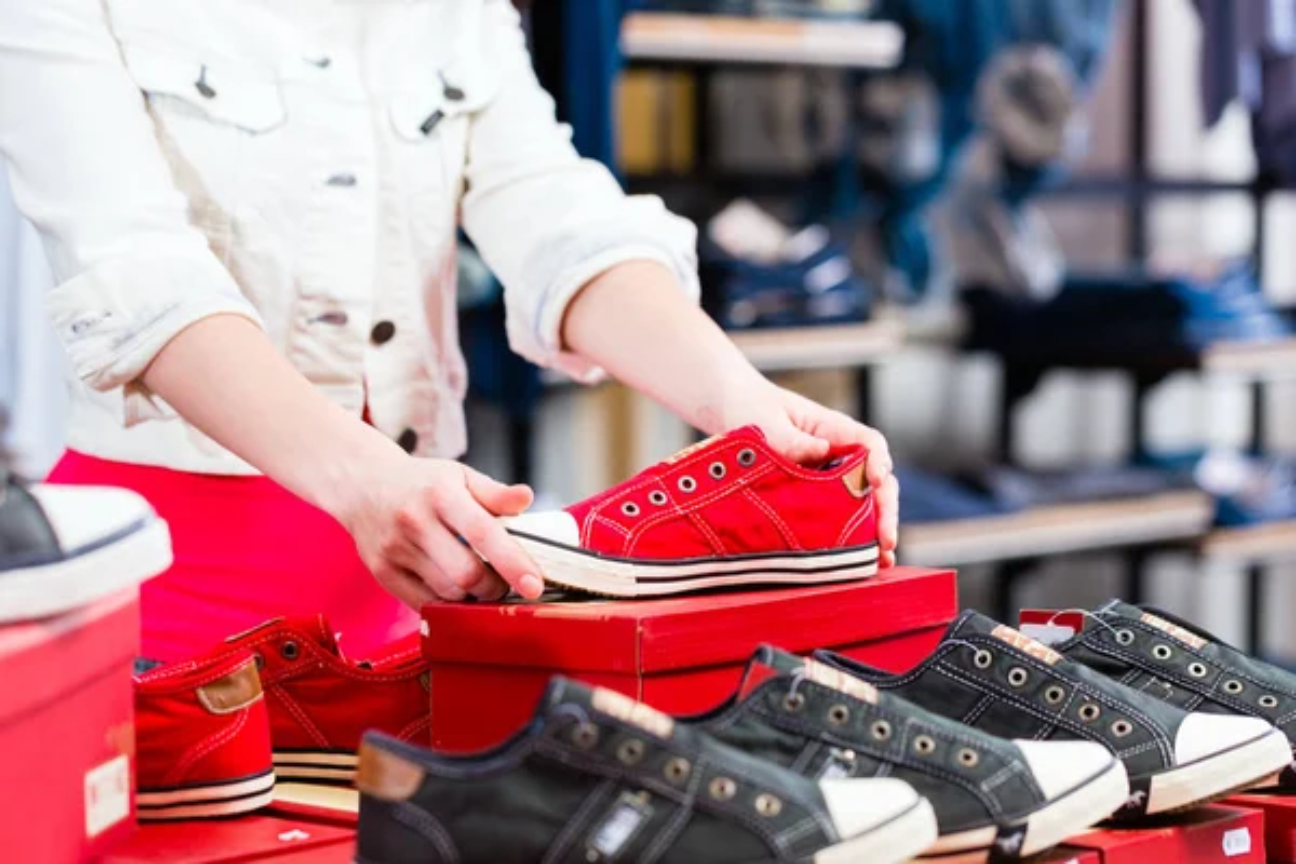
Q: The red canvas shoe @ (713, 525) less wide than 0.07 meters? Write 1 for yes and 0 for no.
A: 0
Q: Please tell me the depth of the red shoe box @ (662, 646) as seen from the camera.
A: 1.97 meters
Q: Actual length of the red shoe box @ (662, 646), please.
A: 0.35 meters
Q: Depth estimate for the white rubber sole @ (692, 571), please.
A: 2.11 meters
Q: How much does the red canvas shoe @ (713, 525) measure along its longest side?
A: 0.25 meters
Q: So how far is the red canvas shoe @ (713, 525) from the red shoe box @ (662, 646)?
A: 0.18 meters
